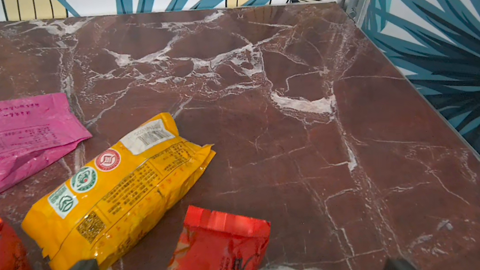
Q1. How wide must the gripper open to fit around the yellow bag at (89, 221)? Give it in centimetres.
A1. ~5.4 cm

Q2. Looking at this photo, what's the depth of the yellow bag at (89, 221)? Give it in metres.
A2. ~0.171 m

